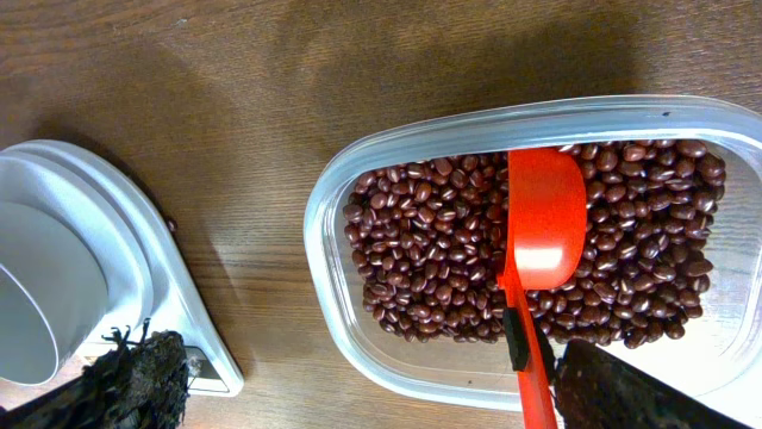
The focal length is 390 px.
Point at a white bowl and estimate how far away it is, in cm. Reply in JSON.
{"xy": [54, 292], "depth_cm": 21.3}
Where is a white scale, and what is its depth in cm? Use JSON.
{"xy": [60, 179], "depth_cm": 22.6}
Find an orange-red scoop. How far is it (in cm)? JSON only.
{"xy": [545, 185], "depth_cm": 13.1}
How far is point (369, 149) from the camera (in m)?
0.131
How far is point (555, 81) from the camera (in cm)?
17.1
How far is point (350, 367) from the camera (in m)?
0.283
